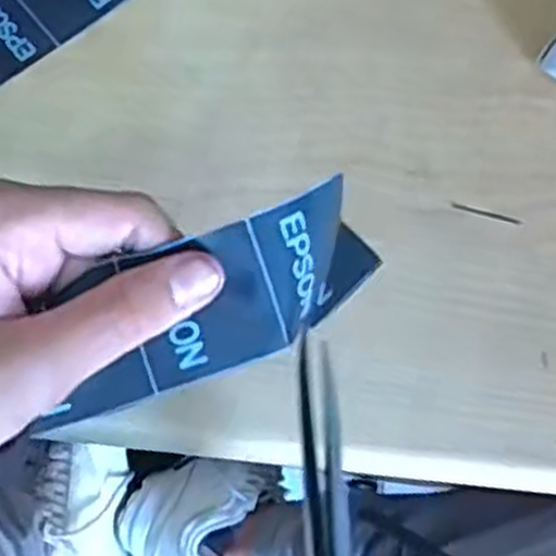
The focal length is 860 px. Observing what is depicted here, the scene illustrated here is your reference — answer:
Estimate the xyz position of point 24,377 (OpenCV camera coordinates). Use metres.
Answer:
(-0.065, 0.025, 0.220)

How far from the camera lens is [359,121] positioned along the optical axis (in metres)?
0.35

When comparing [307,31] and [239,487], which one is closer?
[307,31]

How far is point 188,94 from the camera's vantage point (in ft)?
1.14

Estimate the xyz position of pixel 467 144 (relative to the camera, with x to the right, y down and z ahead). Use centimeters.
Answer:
(7.6, -5.5, 35.4)

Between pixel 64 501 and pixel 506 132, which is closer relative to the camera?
pixel 506 132

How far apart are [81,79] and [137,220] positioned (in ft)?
0.43

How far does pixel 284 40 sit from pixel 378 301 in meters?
0.12

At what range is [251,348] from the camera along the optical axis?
0.825 feet

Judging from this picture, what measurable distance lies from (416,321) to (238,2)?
0.15 metres

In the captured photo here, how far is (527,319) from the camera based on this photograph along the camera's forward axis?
0.34 m

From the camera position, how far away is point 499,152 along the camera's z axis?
1.163ft

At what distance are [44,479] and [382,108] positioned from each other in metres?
0.68

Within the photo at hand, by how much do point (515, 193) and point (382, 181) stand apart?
0.174 ft

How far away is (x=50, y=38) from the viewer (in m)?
0.35

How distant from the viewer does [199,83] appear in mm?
348

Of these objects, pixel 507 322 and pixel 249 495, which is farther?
pixel 249 495

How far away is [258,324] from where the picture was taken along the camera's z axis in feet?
0.82

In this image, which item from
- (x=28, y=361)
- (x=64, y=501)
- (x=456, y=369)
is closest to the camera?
(x=28, y=361)

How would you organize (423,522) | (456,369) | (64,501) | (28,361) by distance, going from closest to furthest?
(28,361), (456,369), (423,522), (64,501)

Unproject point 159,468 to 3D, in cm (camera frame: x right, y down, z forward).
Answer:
(-13.0, 20.5, 95.6)

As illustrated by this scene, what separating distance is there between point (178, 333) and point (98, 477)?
72.0 cm

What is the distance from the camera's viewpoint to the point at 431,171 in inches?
13.73
